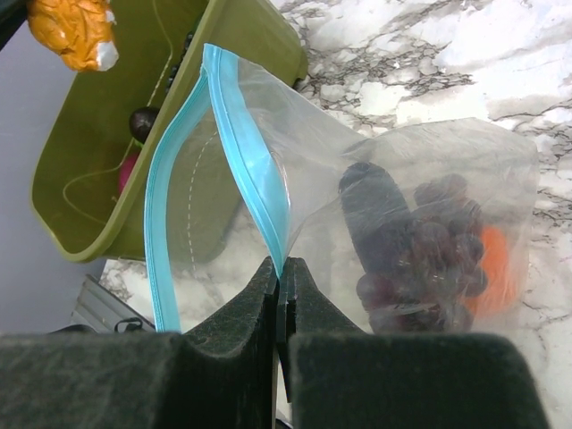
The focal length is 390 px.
> Measure the straight-line distance from the spot at (x=250, y=164) to the spot at (x=417, y=105). I need it in cm.
Approximately 31.4 cm.
> Tell me the distance from the viewpoint to the spot at (x=551, y=396). I need it in cm.
Looks like 26.3 cm.
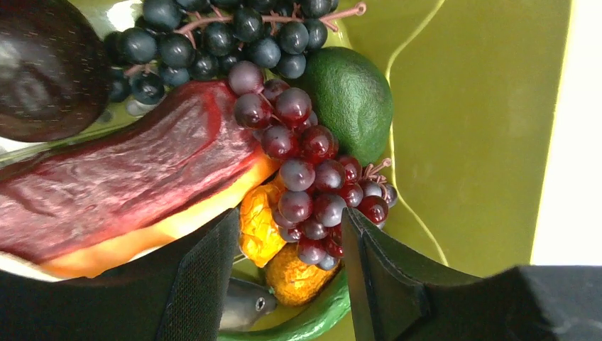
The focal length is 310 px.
> Measure the straight-line distance from the spot at (x=158, y=189) to the spot at (x=23, y=47). I need it in cm.
Approximately 9.0 cm.
> Tell me the distance from the viewpoint to the spot at (x=158, y=189). I need it in cm.
Looks like 18.0 cm.
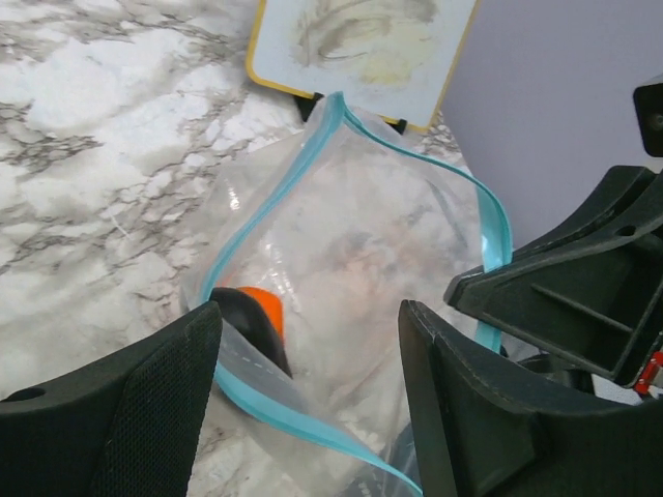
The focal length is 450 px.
> Measure the straight-line distance from the spot at (x=611, y=188) to the spot at (x=32, y=82). I need it in cm.
Approximately 42.1 cm.
> Tell me the distance from the viewpoint to the spot at (x=597, y=207). I need it in cm.
Looks like 22.1 cm.
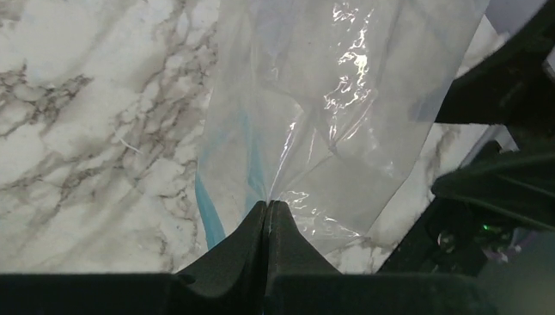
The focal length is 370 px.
> Measure the straight-line distance from the spot at (x=184, y=83) to the spot at (x=537, y=28). I need it in cm.
Approximately 31.8 cm.
> Tell me the distance from the viewpoint to the spot at (x=184, y=83). I need it in cm.
Looks like 40.6 cm.
